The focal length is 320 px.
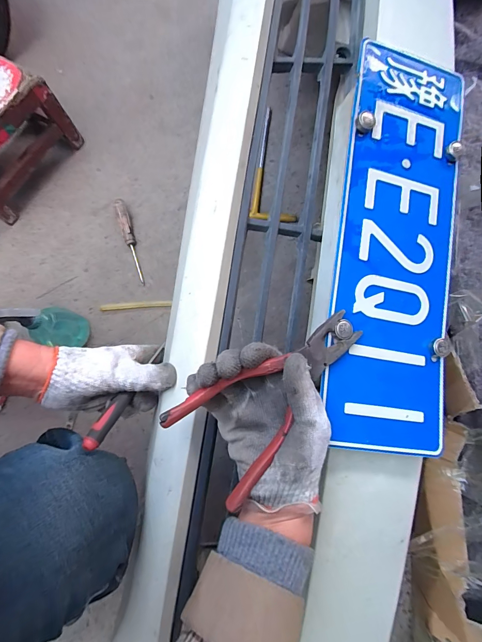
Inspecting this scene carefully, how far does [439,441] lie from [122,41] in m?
1.205

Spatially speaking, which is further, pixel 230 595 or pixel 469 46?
pixel 469 46

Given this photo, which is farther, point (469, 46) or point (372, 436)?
point (469, 46)

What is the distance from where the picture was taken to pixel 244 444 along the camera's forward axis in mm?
292

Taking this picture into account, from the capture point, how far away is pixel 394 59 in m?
0.358

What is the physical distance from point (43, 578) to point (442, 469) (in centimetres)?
46.6

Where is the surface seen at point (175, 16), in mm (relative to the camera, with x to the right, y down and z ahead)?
(-183, -859, 889)

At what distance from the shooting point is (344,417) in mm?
304

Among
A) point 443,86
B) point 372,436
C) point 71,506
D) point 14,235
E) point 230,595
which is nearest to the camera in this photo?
point 230,595

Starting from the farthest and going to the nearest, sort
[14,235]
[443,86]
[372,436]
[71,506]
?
1. [14,235]
2. [443,86]
3. [372,436]
4. [71,506]

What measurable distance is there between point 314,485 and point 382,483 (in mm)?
105

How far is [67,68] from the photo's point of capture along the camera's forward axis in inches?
34.21

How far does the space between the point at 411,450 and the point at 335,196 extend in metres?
0.277

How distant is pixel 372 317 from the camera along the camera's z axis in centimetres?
32.5

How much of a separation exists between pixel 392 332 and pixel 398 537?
216 mm

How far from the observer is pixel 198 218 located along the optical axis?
1.135 ft

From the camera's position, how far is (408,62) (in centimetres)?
35.8

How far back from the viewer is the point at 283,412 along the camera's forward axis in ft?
0.953

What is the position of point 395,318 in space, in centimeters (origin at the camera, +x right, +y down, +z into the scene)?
(16.1, -0.3, 33.1)

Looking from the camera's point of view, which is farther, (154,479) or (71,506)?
(154,479)

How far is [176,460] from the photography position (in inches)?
12.51

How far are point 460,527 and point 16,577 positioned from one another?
0.464m

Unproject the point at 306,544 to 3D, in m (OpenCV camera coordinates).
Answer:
(0.053, 0.179, 0.258)
